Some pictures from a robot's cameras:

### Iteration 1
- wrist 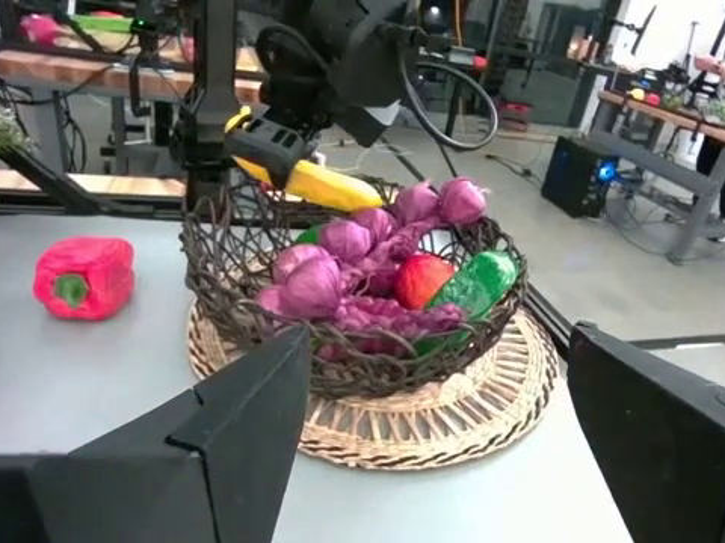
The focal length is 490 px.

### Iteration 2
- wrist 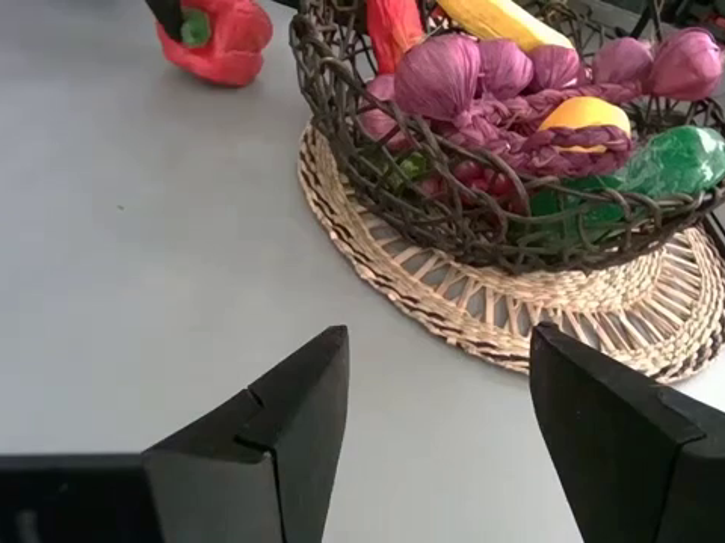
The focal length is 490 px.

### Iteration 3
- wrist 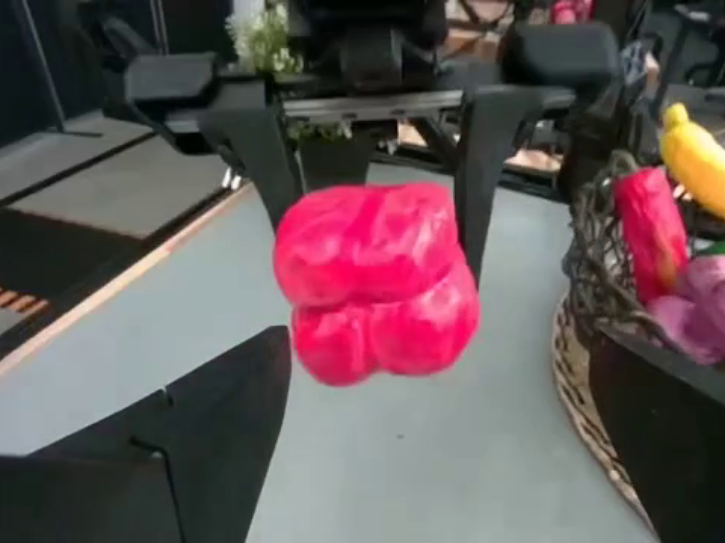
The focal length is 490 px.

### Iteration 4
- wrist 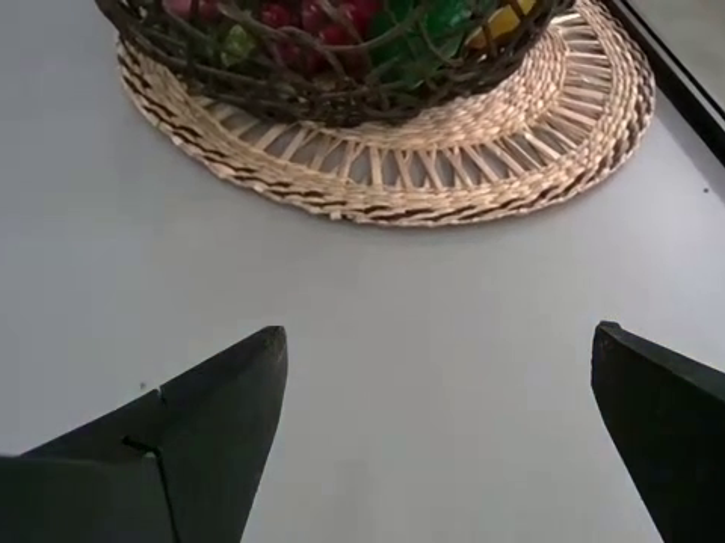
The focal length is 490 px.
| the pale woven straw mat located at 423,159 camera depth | 0.281 m |
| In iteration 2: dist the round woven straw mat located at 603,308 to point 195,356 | 0.259 m |
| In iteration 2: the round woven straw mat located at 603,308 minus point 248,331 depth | 0.068 m |
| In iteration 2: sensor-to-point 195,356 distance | 0.243 m |
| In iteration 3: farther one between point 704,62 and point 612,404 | point 704,62 |
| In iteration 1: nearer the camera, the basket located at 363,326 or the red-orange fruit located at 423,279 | the basket |
